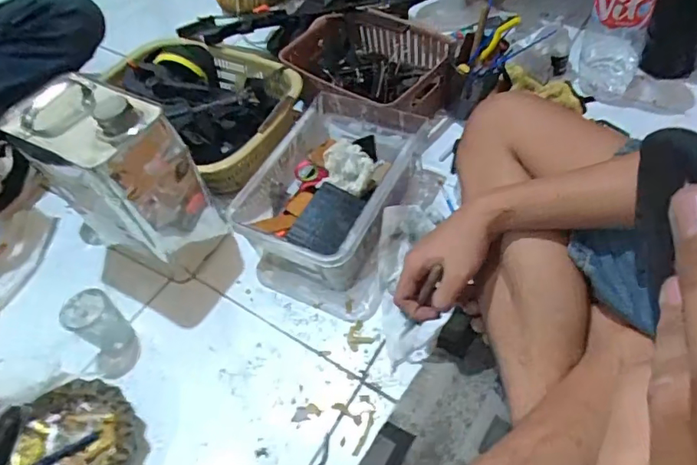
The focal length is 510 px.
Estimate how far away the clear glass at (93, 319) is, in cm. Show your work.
Edges: (76, 294), (121, 349)
Real span ≈ 8.4 cm
Span in the image = sqrt((121 - 76)^2 + (349 - 294)^2) = 71 px
Distance = focal length * real span / span in the image = 510 * 8.4 / 71 = 60.3 cm
